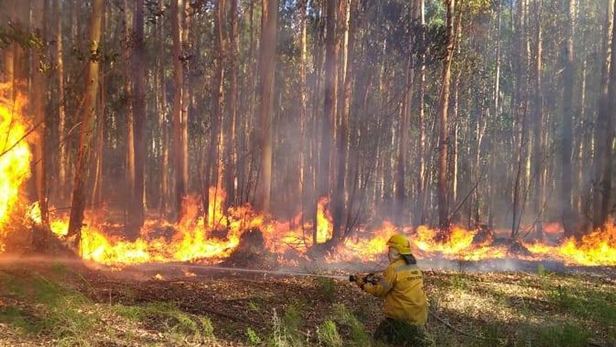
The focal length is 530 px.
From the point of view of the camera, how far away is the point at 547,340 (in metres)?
6.79

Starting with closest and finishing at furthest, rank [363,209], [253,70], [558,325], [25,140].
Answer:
[558,325]
[25,140]
[363,209]
[253,70]

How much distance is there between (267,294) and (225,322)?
205cm

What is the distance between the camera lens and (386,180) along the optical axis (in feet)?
122

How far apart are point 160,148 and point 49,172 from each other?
1617cm

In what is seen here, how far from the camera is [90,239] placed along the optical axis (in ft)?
37.4

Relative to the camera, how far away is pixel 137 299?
780cm

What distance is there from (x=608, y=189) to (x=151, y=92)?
21394 millimetres

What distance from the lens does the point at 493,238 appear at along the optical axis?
61.7 feet

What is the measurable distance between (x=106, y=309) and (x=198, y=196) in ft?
43.5

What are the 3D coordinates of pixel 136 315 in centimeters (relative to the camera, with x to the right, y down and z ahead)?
(-225, 186, 676)

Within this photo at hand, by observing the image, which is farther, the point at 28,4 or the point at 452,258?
the point at 452,258

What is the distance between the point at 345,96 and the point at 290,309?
10676 mm

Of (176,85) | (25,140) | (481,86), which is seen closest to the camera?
(25,140)

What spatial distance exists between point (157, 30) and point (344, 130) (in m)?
10.2

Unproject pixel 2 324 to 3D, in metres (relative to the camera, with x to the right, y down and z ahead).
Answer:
(-3.54, 1.75, 5.82)

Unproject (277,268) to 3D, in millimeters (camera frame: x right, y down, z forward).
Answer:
(-694, 2146, 11986)

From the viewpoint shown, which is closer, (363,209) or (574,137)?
(363,209)

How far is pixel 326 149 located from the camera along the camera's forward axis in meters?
17.6

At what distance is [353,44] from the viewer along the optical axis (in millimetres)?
17847

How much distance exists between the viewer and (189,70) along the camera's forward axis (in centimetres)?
1847

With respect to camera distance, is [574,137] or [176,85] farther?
[574,137]

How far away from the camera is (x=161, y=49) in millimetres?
21450
